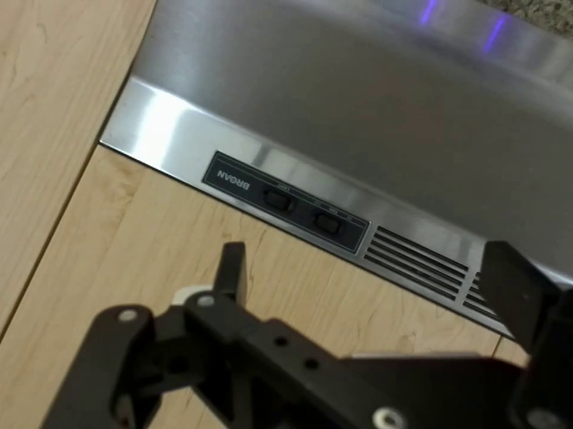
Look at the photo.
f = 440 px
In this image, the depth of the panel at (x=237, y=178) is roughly 14.5 inches.
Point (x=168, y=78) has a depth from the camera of 14.2 inches.
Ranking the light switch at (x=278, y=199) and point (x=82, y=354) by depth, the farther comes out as the light switch at (x=278, y=199).
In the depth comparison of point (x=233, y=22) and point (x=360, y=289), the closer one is point (x=233, y=22).
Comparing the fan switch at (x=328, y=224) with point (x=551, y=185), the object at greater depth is the fan switch at (x=328, y=224).
